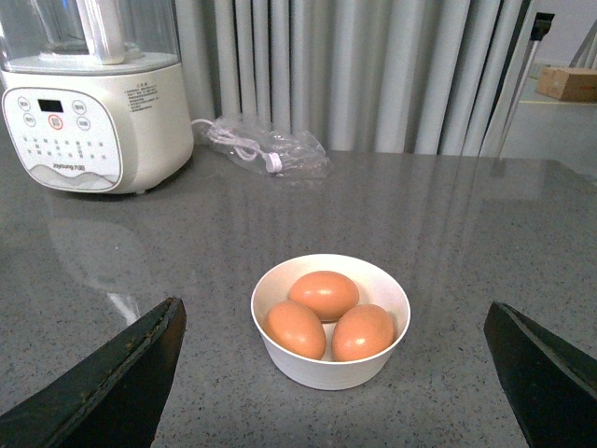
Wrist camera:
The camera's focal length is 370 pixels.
Quick check: width of the white bowl? Report lengths in cm. Answer: 11.3 centimeters
Work out how far the white bowl is from the camera's viewpoint. Report lengths in cm. Answer: 30.9 centimeters
